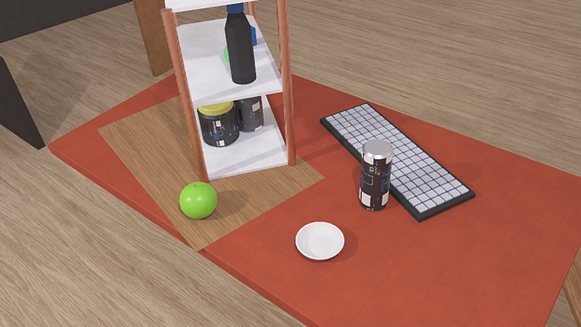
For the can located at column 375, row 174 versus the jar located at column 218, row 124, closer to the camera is the can.
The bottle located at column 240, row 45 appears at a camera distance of eighty-six centimetres.
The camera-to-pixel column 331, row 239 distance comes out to eighty-four centimetres.
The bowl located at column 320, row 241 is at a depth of eighty-four centimetres.
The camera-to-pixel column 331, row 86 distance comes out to two hundred ninety-four centimetres.
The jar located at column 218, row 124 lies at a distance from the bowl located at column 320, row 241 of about thirty-four centimetres.
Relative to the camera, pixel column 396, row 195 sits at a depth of ninety-one centimetres.
